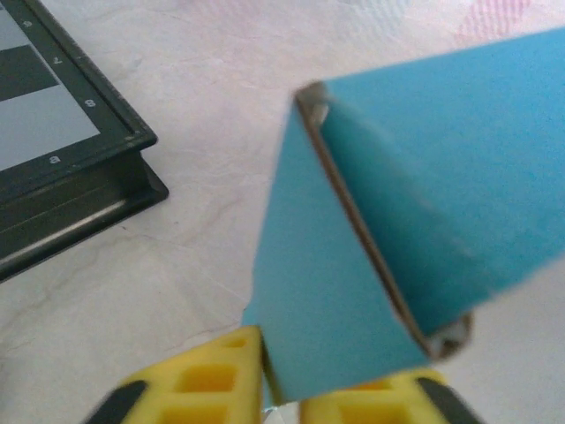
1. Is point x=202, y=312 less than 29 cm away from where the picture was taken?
yes
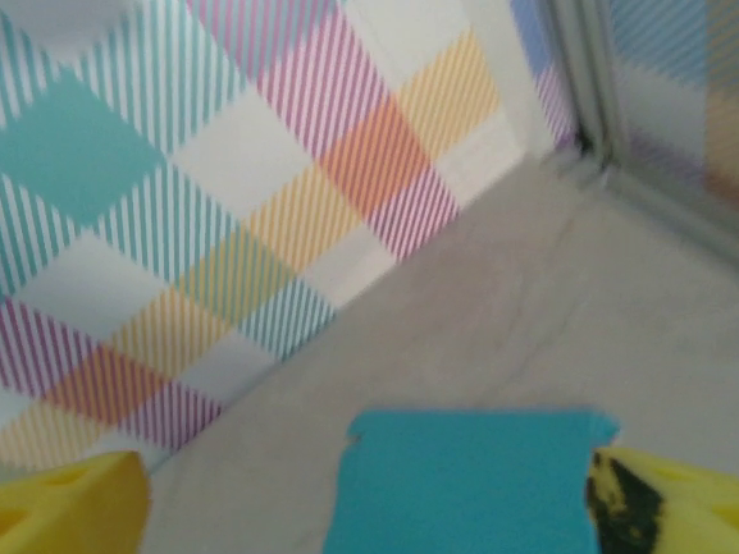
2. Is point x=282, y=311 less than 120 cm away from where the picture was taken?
yes
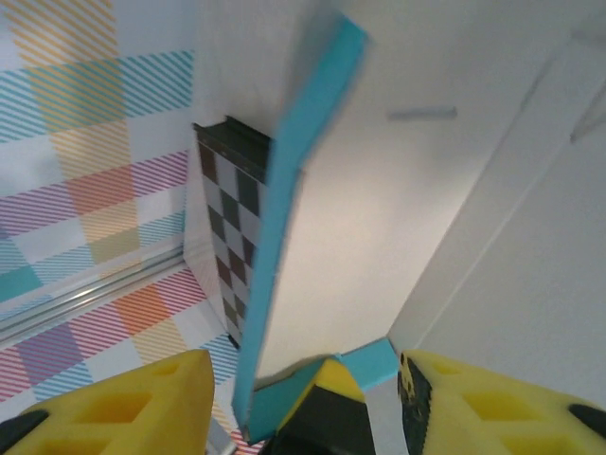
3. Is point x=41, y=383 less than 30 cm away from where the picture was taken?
no
